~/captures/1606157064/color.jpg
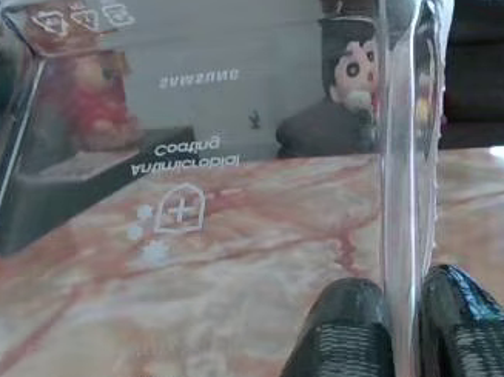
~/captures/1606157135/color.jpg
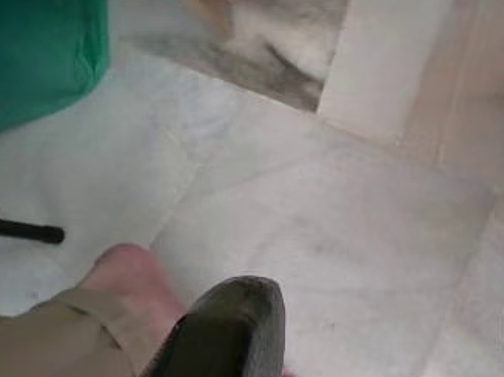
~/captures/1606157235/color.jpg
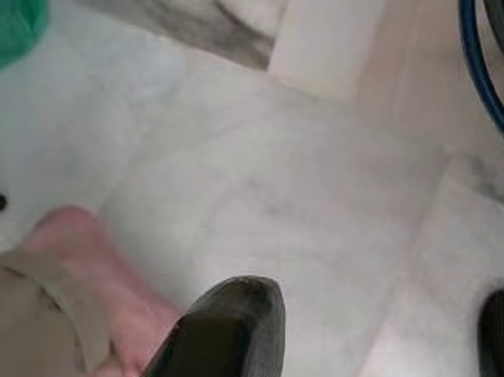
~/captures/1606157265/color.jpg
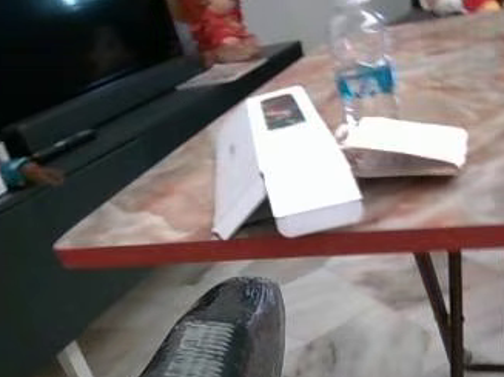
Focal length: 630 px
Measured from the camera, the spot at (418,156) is 43.5 cm away.
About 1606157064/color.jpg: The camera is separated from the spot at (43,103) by 15.9 cm.
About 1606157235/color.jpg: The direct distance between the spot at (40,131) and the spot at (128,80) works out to 14.3 cm.
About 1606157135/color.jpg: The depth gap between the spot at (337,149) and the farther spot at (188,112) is 10.9 cm.
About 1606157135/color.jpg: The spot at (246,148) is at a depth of 78.1 cm.
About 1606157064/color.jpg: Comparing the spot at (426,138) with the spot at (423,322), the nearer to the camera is the spot at (423,322).
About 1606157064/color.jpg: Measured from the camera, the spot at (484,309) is 7.8 cm away.
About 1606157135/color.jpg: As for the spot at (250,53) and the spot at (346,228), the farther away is the spot at (250,53).
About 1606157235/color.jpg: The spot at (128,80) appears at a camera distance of 81.7 cm.
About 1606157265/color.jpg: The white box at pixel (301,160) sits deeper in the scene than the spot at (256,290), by 38.0 cm.
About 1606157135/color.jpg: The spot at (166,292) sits 65.1 cm from the camera.
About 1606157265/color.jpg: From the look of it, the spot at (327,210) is 39.7 cm from the camera.
